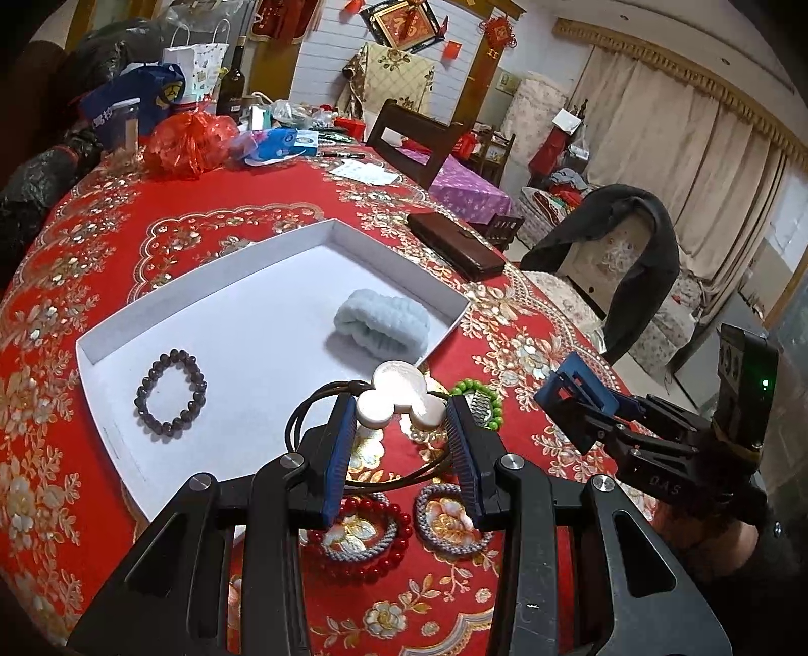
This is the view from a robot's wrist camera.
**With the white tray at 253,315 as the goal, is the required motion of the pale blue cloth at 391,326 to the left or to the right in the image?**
left

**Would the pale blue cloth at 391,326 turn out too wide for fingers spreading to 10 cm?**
no

